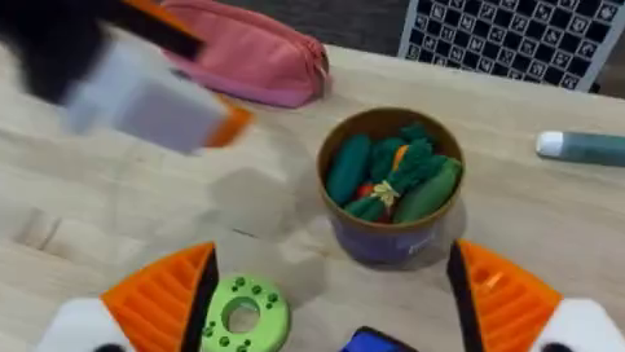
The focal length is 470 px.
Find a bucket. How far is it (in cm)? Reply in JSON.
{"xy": [381, 243], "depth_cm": 43.7}
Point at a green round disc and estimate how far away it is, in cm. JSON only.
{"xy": [240, 348], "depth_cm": 44.6}
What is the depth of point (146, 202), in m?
0.559
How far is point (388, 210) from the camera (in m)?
0.452
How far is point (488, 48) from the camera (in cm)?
150.7
